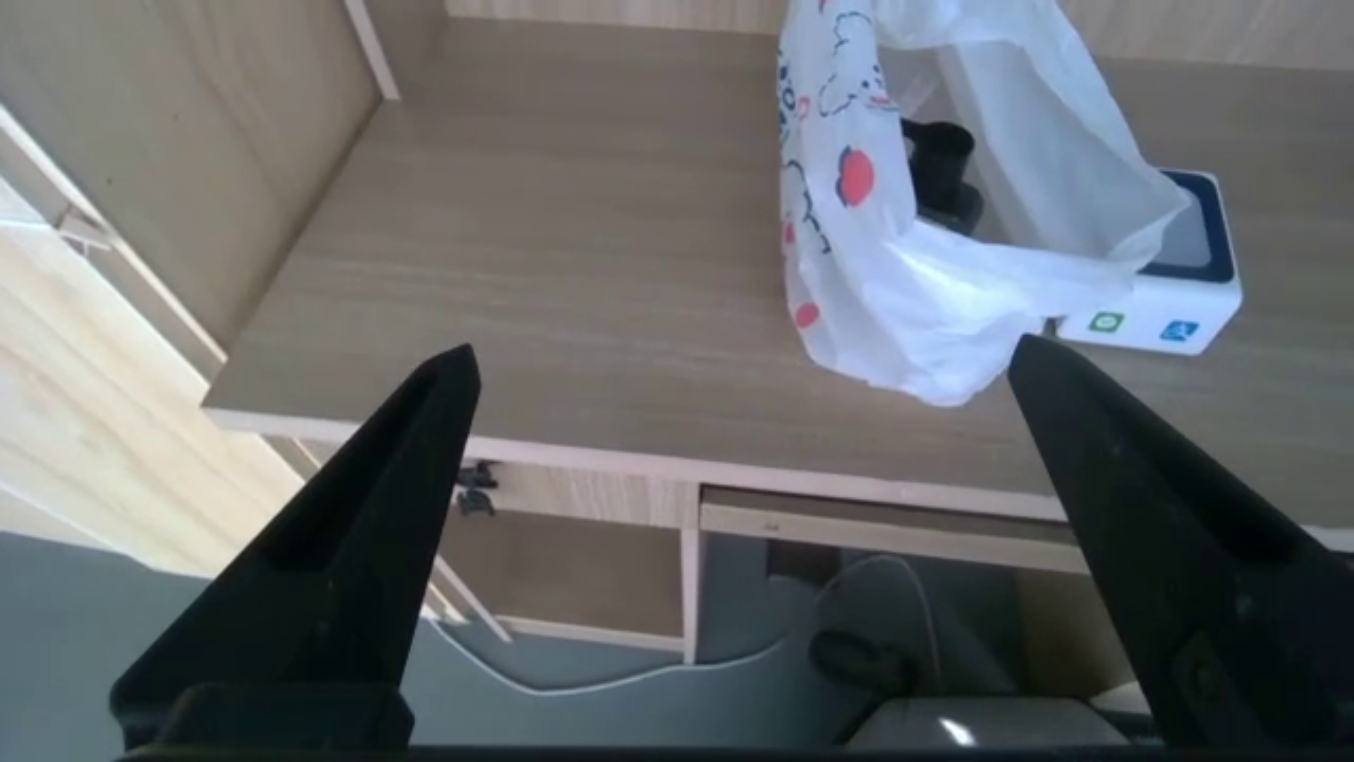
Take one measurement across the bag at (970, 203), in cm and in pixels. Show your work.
Physical size ≈ 22.6 cm
Endpoints: (781, 203), (1190, 203)
Apparent size = 1190 − 781 = 409 px
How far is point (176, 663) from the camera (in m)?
0.068
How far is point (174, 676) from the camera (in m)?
0.067
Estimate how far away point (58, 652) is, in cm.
111.3
